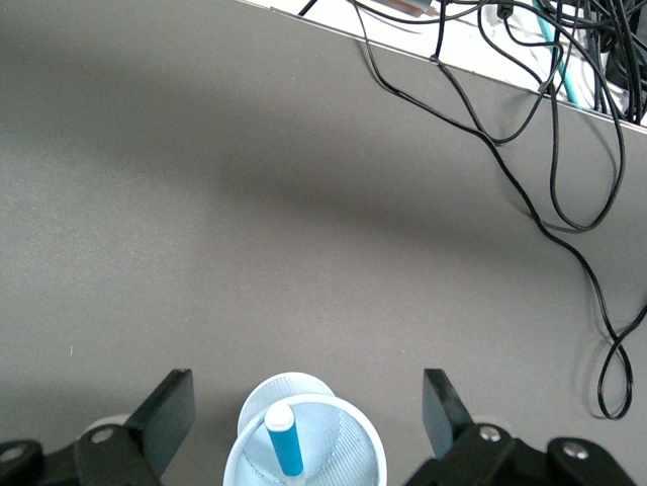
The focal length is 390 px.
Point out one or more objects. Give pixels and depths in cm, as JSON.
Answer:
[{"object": "blue marker", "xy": [282, 436], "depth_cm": 19.8}, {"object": "blue cup", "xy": [343, 446], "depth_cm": 28.7}]

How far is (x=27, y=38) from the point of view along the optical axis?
331 mm

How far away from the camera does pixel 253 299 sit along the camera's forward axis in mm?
321

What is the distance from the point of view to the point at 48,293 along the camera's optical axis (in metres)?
0.293

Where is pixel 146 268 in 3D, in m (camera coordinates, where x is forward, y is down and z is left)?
(0.310, 0.019, 0.143)

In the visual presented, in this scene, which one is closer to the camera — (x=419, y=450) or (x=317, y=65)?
(x=419, y=450)

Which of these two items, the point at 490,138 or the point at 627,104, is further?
the point at 627,104

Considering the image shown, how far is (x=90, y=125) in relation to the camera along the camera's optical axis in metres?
0.325

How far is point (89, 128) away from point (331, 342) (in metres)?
0.270

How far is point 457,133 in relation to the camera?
1.290ft

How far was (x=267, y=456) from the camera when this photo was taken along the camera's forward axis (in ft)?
0.891

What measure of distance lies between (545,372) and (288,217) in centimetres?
27.4

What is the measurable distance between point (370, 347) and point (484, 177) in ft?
0.667

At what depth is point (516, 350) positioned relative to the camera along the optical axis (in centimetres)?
35.5

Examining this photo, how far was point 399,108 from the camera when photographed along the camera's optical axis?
0.386 meters

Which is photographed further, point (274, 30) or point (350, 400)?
point (274, 30)

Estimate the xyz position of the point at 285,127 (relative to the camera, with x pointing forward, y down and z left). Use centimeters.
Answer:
(35.9, -10.8, 3.7)

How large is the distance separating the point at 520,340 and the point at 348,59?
0.316m
